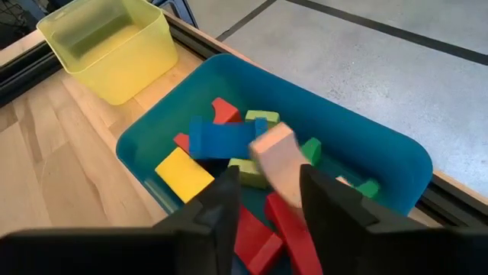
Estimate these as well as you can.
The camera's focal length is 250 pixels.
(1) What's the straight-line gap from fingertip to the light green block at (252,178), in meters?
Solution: 0.092 meters
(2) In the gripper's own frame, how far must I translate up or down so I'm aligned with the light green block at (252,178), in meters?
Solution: down 0.046 meters
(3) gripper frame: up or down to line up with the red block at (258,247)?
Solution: down
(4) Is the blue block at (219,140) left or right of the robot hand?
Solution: left
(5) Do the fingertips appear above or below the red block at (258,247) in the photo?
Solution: above
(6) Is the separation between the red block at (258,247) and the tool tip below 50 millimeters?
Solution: no
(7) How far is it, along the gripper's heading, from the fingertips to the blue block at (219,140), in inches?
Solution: 3.7 inches
